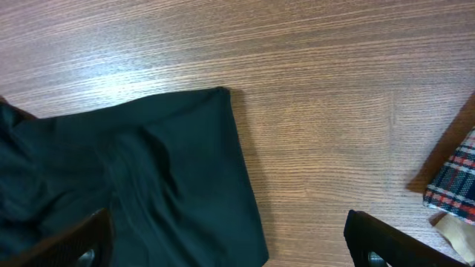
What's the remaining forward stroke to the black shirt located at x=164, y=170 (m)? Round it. The black shirt located at x=164, y=170 is 0.15 m ahead.
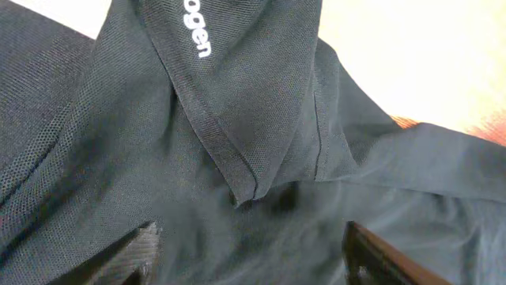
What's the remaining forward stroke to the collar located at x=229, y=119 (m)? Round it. The collar located at x=229, y=119 is 0.07 m ahead.
